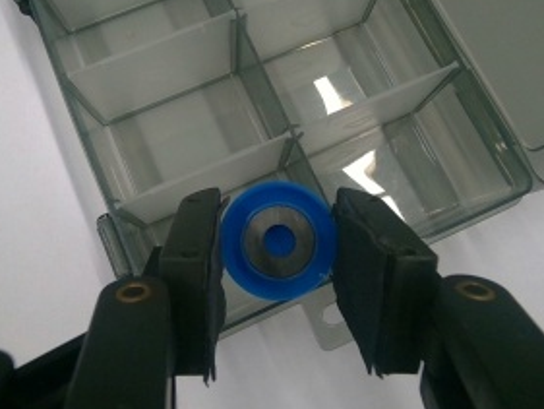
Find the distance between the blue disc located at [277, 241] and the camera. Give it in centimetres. 8.9
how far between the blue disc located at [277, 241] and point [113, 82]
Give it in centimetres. 10.1
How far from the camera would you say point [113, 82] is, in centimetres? 15.1
